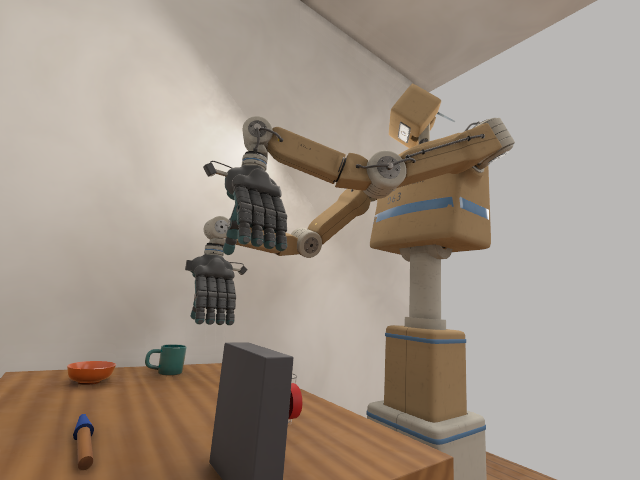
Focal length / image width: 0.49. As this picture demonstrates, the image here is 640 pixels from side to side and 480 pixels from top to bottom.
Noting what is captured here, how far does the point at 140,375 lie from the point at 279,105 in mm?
1233

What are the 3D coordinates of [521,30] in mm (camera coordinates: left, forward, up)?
(-1096, 1767, 1139)

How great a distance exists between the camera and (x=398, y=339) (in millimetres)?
998

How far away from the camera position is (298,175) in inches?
61.24

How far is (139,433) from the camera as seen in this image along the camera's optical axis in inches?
20.65

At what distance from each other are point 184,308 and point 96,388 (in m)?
0.446

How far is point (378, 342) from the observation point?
174.9 centimetres

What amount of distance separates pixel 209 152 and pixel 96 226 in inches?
19.15

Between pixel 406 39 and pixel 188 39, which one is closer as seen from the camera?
pixel 188 39

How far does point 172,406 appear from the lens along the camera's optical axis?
2.175ft

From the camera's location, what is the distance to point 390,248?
112.1 cm

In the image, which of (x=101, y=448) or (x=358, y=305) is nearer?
(x=101, y=448)

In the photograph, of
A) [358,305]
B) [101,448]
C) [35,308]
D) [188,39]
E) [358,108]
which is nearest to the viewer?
[101,448]

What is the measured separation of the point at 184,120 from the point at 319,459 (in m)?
1.223

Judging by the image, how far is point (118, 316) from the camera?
105.6cm

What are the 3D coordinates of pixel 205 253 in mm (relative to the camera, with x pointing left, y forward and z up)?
(352, 999, -41)

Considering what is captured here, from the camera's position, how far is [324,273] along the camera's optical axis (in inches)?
62.30

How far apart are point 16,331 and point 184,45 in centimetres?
114.1

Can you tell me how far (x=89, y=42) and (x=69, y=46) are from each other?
6.4cm

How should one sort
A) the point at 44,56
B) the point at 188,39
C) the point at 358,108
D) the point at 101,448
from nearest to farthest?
the point at 101,448, the point at 44,56, the point at 188,39, the point at 358,108

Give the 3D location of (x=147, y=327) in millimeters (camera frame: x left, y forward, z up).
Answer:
(585, 1102, -297)

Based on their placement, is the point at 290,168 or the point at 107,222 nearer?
the point at 107,222

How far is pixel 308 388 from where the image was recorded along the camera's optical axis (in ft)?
4.772
